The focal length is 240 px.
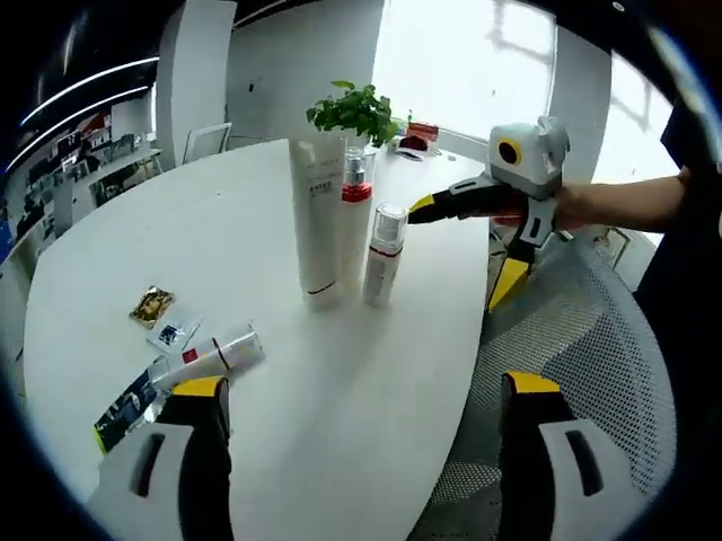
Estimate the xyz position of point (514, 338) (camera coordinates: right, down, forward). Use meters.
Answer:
(0.185, 0.086, 0.248)

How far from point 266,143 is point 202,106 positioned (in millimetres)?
1830

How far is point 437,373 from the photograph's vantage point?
8.72 inches

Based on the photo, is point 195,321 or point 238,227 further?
point 238,227

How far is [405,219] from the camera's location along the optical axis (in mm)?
218

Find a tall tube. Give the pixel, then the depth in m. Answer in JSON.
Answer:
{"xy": [318, 214], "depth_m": 0.196}

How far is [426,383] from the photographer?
21.2 centimetres

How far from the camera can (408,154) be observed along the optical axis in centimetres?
112.1

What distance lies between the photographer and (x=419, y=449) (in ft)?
0.52

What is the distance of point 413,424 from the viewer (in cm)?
17.7

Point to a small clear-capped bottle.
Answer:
(381, 255)

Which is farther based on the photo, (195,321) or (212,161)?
(212,161)

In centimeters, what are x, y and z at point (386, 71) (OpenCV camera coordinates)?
(20.0, -199.9, 178.6)

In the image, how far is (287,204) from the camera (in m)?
0.48

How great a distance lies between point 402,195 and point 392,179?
0.14 meters

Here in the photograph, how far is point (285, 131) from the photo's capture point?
2.50m

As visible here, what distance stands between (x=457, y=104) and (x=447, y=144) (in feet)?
1.47

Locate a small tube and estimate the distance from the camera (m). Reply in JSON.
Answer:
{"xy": [214, 354], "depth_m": 0.171}

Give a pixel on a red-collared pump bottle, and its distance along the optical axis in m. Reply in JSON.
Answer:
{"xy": [352, 230], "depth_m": 0.246}

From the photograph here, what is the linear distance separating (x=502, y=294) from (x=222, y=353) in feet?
0.78

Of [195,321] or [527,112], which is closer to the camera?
[195,321]

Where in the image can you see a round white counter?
(135, 260)
